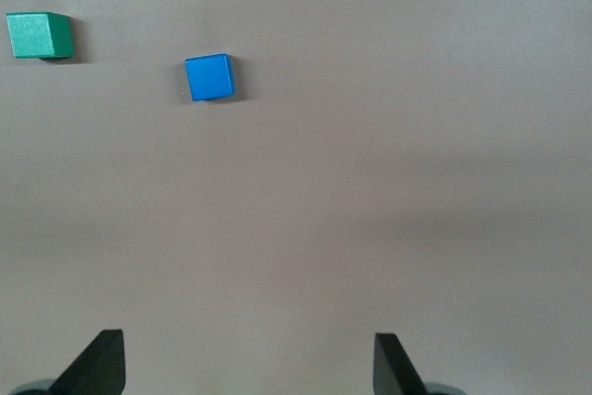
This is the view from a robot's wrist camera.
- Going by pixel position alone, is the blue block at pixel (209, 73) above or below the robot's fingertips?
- Above.
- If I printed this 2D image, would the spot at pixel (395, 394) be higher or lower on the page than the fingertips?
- Lower.
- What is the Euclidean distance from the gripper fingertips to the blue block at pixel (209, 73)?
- About 399 mm.
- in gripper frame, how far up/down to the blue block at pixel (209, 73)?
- Up 155 mm.
